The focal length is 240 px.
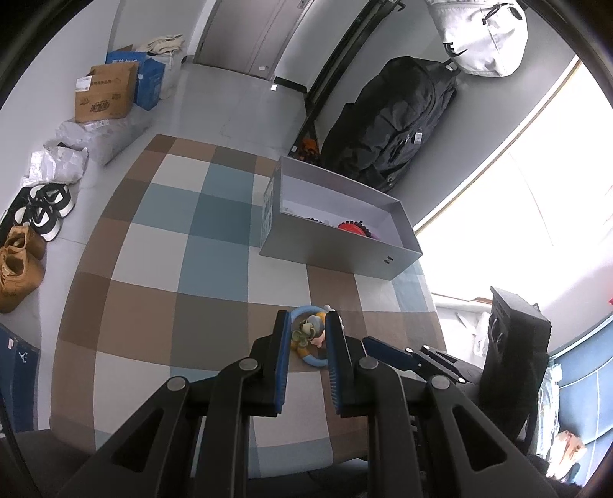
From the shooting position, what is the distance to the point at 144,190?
0.676ft

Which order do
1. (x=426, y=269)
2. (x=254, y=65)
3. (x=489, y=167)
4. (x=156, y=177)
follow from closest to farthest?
(x=156, y=177)
(x=489, y=167)
(x=426, y=269)
(x=254, y=65)

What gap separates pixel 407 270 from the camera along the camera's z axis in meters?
0.333

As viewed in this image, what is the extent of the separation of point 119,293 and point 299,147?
1.142 metres

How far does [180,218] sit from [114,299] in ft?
0.348

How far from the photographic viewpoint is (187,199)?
22.9cm

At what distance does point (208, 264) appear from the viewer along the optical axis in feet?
0.668

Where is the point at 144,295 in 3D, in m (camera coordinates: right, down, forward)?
(-0.132, 0.028, 0.159)

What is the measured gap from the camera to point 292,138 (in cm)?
129.9

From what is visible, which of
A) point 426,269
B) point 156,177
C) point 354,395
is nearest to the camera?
point 354,395

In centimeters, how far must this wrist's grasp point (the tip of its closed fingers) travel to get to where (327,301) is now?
11.3

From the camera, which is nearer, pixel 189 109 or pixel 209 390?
pixel 209 390

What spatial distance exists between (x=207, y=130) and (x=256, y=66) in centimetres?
140.4

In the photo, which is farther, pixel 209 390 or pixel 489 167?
pixel 489 167

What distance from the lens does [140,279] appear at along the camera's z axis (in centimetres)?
16.4

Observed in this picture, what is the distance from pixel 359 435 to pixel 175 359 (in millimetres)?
171

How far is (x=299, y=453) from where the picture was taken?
14.2 cm

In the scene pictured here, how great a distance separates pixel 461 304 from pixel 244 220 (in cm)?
121.7

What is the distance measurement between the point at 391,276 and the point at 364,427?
7.42 inches

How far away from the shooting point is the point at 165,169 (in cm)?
23.5

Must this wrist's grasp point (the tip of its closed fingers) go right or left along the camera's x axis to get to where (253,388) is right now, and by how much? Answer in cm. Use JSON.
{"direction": "left", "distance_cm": 1.7}

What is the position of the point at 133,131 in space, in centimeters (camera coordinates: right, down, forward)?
(-73.5, -55.5, 68.9)

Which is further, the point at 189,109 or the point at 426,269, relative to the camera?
the point at 189,109

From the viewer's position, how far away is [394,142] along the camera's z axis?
45.9cm

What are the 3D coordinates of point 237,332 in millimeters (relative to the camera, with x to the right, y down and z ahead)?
(-56, 58, 183)

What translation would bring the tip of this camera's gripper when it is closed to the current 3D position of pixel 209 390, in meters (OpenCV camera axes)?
(-0.033, 0.010, -0.063)

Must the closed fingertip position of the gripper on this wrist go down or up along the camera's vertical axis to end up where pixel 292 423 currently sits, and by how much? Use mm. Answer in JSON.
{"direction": "down", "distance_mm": 95}
